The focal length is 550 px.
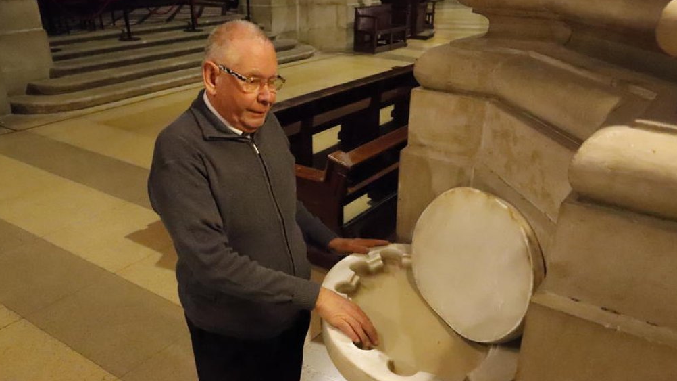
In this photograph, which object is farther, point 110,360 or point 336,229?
point 336,229

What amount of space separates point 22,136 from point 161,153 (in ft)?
17.7

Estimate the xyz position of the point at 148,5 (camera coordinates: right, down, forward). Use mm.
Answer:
(-4400, -4287, 12961)

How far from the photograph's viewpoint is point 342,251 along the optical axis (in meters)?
1.84

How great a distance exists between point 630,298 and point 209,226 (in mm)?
967

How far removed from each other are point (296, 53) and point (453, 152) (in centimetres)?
859

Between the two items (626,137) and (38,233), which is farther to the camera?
(38,233)

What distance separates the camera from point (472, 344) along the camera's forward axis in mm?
1517

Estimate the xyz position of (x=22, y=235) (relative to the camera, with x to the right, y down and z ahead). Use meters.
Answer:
(-2.18, 0.31, 3.85)

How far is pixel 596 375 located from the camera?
114 centimetres

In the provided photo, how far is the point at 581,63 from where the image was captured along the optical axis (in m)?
1.63

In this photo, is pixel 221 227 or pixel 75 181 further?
pixel 75 181

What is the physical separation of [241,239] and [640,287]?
97cm

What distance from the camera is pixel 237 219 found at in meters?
1.48

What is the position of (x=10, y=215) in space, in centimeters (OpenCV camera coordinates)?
(-243, 19, 415)

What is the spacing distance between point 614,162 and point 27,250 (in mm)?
3705

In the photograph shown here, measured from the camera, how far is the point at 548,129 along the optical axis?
61.4 inches

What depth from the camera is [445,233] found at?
160cm

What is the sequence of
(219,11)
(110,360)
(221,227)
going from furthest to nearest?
(219,11), (110,360), (221,227)

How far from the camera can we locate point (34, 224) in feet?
13.2

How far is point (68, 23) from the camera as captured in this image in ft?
35.6

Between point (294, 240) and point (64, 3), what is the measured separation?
934 centimetres

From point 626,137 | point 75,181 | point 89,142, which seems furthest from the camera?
point 89,142
